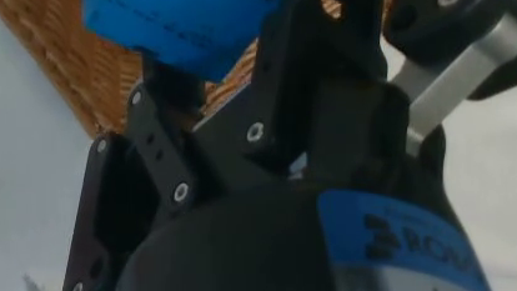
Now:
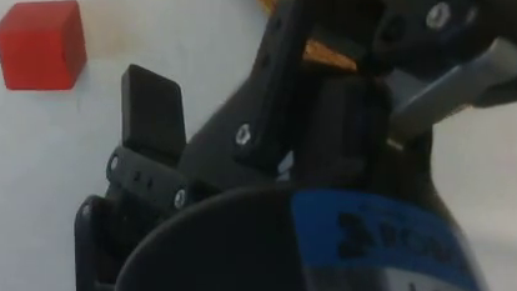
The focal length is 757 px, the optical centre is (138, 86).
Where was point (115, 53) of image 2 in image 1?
out of view
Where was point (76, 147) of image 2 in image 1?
out of view
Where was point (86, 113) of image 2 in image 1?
out of view
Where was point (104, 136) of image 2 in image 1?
out of view
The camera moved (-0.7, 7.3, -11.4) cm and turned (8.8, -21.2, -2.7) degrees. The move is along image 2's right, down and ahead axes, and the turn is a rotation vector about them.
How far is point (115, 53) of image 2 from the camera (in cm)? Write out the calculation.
Match in image 1: out of view, so can't triangulate
Estimated depth ≈ 57.0 cm
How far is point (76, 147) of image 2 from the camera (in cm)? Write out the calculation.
Match in image 1: out of view, so can't triangulate
Estimated depth ≈ 61.9 cm
